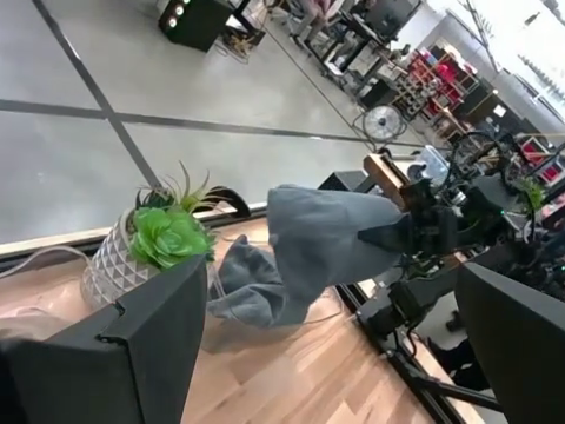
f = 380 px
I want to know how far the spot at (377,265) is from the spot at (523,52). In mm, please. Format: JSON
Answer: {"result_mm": 5271}
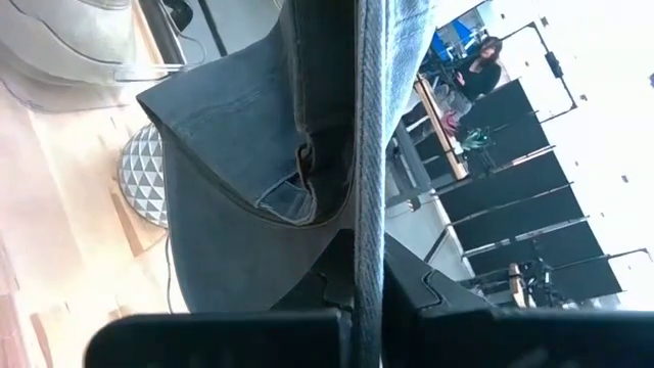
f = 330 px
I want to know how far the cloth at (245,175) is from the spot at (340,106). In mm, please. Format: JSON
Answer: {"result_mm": 48}
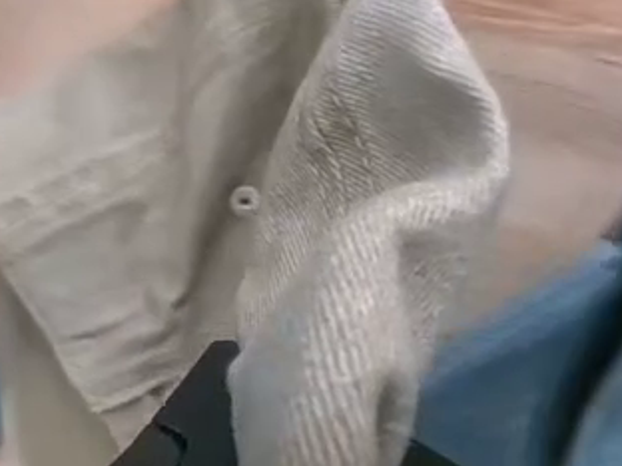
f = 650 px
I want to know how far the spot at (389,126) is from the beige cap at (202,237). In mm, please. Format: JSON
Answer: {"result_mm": 93}
